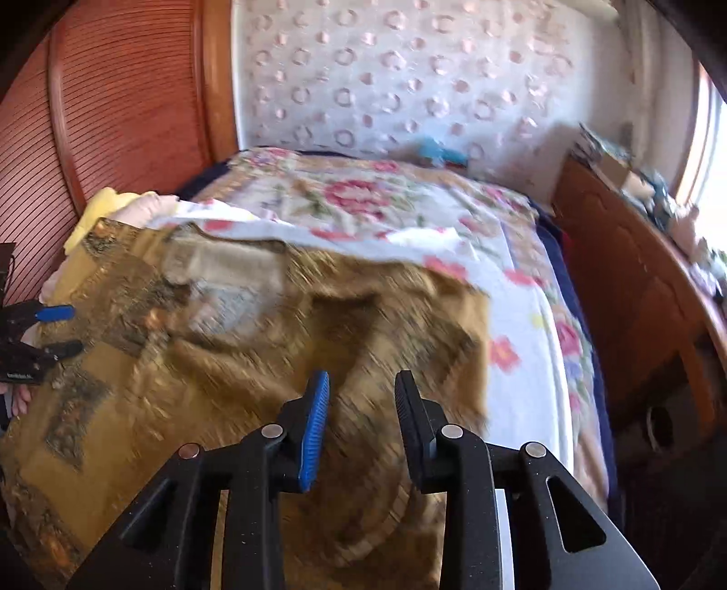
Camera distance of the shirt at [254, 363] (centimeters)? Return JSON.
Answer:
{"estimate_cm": 15.5}
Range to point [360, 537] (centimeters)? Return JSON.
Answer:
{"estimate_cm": 9.1}
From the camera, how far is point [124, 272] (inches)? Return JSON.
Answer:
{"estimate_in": 8.3}
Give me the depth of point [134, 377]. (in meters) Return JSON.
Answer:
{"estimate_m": 0.134}
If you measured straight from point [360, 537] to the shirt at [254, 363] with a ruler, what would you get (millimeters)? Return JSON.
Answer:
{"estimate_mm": 111}
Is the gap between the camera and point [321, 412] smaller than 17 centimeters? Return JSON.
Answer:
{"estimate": true}
